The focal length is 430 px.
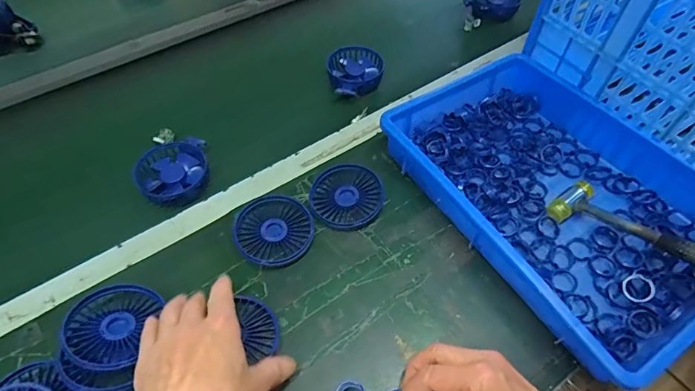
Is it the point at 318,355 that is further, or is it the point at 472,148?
the point at 472,148

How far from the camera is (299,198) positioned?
0.517 metres

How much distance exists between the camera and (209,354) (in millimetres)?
302

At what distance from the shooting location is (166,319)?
0.352m

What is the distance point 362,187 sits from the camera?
1.680ft

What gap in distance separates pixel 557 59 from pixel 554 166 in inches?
6.29

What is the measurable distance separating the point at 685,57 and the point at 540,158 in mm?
179

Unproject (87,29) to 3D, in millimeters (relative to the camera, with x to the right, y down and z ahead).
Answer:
(-511, -326, 839)

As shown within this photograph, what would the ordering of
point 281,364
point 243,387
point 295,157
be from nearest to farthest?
point 243,387
point 281,364
point 295,157

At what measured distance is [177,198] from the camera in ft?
1.747

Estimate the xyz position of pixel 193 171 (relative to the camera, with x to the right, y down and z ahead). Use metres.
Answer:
(-0.200, -0.031, 0.554)

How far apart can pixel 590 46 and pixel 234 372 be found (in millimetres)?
543

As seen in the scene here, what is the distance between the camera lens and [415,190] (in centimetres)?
52.6

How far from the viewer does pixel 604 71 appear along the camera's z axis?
20.71 inches

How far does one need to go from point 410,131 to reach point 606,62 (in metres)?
0.247

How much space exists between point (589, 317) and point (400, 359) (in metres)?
0.192

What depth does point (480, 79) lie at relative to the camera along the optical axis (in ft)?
1.914

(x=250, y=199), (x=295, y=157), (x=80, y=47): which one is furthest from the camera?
(x=80, y=47)

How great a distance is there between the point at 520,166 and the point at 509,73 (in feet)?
0.513

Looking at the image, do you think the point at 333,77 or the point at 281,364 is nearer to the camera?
the point at 281,364

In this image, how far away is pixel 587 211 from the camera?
18.69 inches

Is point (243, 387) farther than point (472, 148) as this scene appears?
No

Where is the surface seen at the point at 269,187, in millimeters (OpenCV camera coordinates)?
(-95, -10, 525)
